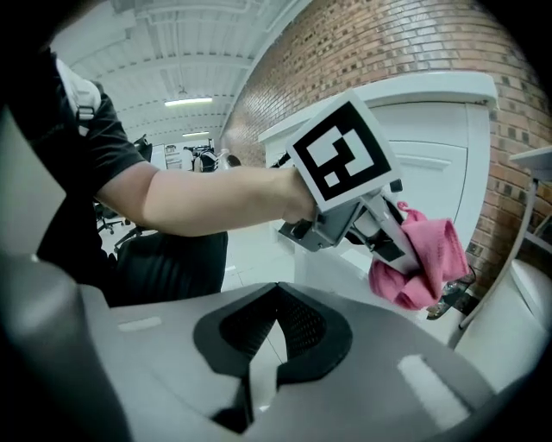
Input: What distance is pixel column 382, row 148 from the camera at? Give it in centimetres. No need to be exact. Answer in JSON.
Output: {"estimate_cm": 8}
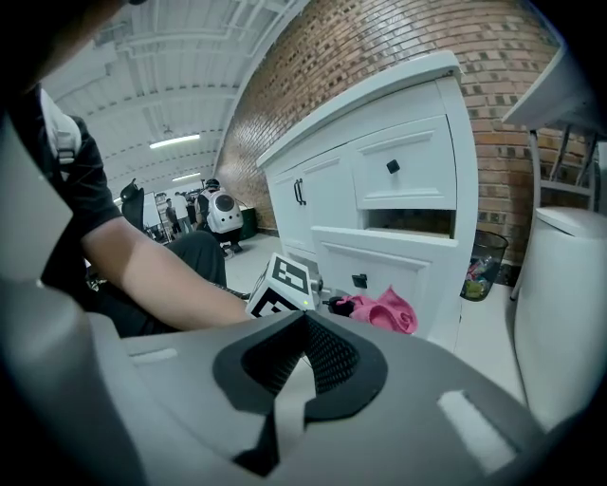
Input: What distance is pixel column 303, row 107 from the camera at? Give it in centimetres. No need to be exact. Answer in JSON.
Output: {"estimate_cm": 100}
